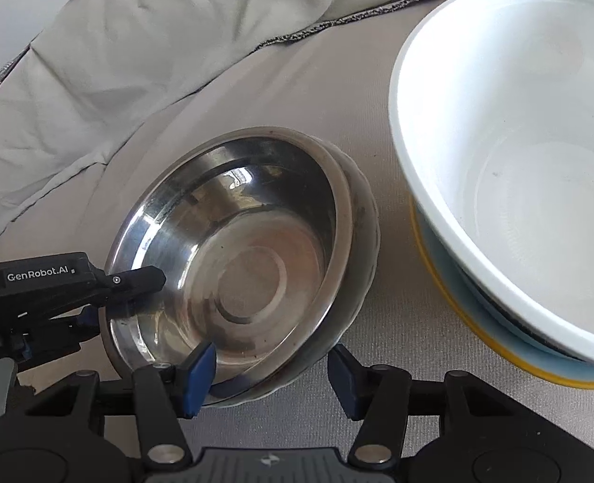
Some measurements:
### How far back is the surface at 399,316 relative to the surface at 487,279, as seen by the camera?
A: 861 millimetres
B: 226 millimetres
C: 441 millimetres
D: 116 millimetres
D

### I'd like the distance from the camera to the surface at 89,410.
A: 15 millimetres
B: 30 millimetres
C: 61 millimetres
C

### In terms of depth, which comes first from the camera: the surface at 167,300 or the surface at 342,319?
A: the surface at 342,319
B: the surface at 167,300
A

### Camera distance of the surface at 233,94?
A: 420 millimetres
B: 735 millimetres
C: 2252 millimetres
D: 1286 millimetres
A

